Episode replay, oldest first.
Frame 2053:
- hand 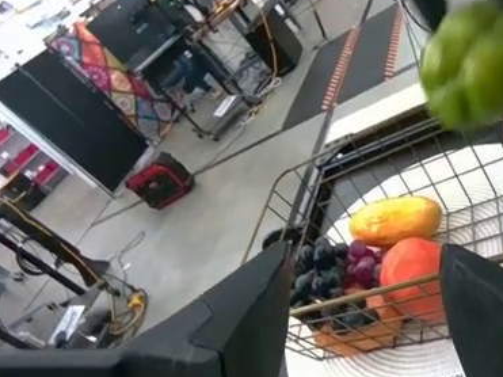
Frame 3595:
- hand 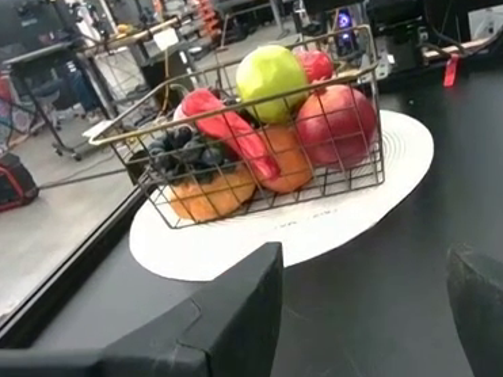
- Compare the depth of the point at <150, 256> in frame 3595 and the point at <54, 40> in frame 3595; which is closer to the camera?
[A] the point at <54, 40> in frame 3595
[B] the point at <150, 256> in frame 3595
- [B]
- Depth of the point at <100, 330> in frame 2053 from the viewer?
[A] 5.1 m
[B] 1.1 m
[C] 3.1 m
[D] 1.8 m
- [C]
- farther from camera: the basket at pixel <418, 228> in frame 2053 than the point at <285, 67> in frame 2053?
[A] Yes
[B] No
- [B]
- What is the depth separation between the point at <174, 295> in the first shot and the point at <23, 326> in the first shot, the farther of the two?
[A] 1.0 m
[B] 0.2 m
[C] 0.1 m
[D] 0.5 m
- [A]
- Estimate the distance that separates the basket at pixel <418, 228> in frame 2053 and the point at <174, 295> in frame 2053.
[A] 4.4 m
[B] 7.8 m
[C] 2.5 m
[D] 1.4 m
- [C]
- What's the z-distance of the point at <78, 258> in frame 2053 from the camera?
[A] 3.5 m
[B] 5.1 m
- [A]
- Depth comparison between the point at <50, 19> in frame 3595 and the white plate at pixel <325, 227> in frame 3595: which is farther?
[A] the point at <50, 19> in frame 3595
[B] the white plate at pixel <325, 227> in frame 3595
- [A]
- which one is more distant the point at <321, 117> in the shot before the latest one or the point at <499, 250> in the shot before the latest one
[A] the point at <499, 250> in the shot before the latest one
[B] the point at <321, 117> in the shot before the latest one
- [B]
